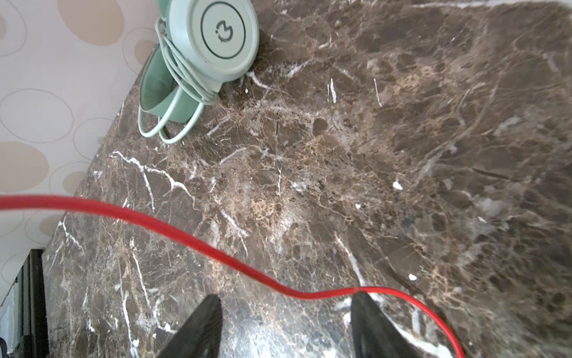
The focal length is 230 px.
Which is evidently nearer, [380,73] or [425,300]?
[425,300]

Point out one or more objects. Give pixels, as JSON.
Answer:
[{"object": "red cable", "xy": [203, 248]}]

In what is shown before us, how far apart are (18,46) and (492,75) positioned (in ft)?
2.281

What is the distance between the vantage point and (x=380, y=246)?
165 mm

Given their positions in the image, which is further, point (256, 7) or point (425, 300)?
point (256, 7)

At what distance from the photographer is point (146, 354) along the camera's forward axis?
0.263 metres

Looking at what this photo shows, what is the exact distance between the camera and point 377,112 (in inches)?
7.53

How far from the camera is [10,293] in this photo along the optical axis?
54.1 cm

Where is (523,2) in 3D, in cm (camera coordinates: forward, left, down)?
(15.5, -16.2, -11.3)

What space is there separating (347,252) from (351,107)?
0.114m

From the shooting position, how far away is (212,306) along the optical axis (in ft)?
0.289

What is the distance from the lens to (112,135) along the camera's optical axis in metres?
0.487

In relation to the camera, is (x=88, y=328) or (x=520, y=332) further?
(x=88, y=328)

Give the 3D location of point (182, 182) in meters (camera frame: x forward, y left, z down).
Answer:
(0.311, 0.137, 0.003)

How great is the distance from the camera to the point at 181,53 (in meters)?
0.247

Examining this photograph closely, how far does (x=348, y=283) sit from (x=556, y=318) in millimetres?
103

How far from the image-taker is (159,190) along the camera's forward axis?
335 mm

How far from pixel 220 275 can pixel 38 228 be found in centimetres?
60.4
